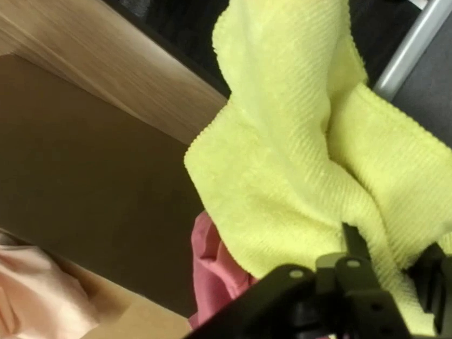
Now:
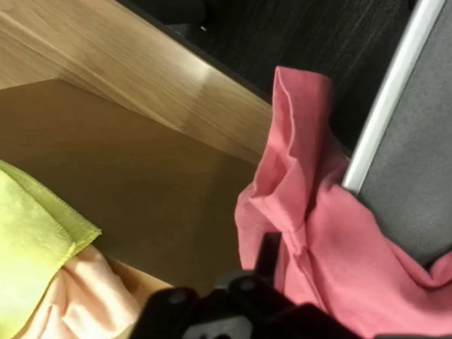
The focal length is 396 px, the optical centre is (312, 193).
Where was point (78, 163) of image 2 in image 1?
[36, 156]
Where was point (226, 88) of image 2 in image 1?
[191, 83]
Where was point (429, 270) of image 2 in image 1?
hidden
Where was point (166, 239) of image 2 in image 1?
[125, 242]
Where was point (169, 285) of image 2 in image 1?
[126, 290]
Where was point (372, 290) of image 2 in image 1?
out of view
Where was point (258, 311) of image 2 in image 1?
on the gripper
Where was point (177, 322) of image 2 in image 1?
on the gripper
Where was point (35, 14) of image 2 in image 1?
out of view
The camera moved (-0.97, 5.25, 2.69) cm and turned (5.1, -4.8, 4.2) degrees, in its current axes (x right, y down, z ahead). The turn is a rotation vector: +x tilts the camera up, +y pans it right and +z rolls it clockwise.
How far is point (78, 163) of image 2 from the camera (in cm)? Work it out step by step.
Same point in image 1: (36, 156)
Lens distortion: small
Without the rotation = (36, 156) rotated by (-5.1, 4.8, -4.2) degrees = (83, 210)
Disparity in y = 210 - 163 = 47 px
Pixels from centre = 210 - 193 = 17 px
Depth = (focal length × move down - pixels from centre × move ahead) / disparity = (396 × 5.25 - 17 × 2.69) / 47 = (2079 - 45.73) / 47 = 2033.27 / 47 = 43.3 cm
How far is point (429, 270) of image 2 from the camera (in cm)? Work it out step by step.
Same point in image 1: hidden, so can't triangulate
Depth ≈ 17.6 cm
